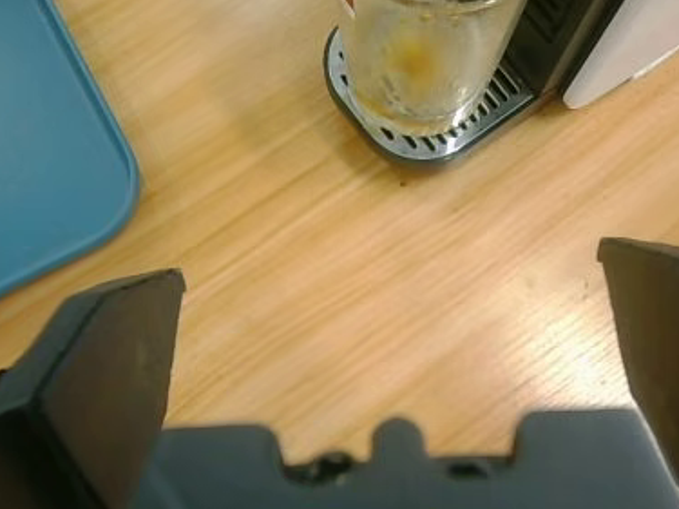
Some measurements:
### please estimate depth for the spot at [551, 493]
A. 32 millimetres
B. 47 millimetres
B

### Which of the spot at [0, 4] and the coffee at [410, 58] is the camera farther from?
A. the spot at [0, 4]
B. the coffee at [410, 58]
A

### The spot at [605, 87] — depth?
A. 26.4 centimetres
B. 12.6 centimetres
A

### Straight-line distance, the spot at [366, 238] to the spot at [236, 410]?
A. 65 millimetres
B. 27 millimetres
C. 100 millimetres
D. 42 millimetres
C

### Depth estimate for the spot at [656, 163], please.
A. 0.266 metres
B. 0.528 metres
A

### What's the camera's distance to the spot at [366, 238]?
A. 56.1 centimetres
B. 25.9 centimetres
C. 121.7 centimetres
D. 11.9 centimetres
B

